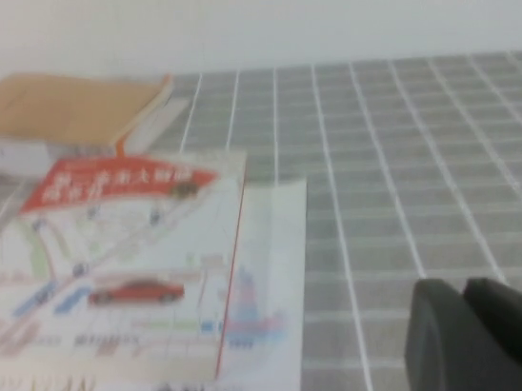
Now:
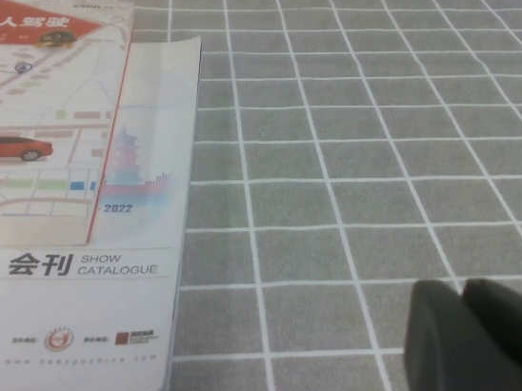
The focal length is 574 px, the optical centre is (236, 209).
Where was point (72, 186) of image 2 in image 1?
[203, 327]
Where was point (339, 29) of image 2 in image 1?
[435, 161]
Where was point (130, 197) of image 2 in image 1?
[251, 333]
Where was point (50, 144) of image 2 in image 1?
[182, 286]
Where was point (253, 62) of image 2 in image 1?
[355, 197]
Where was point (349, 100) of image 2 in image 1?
[451, 231]
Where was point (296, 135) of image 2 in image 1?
[402, 266]
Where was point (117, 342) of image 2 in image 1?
out of view
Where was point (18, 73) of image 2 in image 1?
[153, 223]
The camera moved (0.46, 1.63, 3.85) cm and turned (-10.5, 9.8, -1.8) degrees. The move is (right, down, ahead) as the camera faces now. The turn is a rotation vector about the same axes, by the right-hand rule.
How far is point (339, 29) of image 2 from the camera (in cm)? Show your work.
In image 1: (435, 161)
Lens distortion: small
Corrected for the turn = (435, 161) rotated by (10.5, -9.8, 1.8) degrees = (337, 61)
Parallax in y = 61 − 29 = 32 px
Pixels from centre = 61 − 209 = -148 px
Depth = (focal length × move down − pixels from centre × move ahead) / parallax = (574 × 1.63 − (-148) × 3.85) / 32 = (935.62 − (-569.8)) / 32 = 1505.42 / 32 = 47.0 cm
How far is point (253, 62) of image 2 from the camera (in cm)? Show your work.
In image 1: (355, 197)
Lens distortion: small
Corrected for the turn = (355, 197) rotated by (10.5, -9.8, 1.8) degrees = (258, 94)
Parallax in y = 94 − 62 = 32 px
Pixels from centre = 94 − 209 = -115 px
Depth = (focal length × move down − pixels from centre × move ahead) / parallax = (574 × 1.63 − (-115) × 3.85) / 32 = (935.62 − (-442.75)) / 32 = 1378.37 / 32 = 43.1 cm
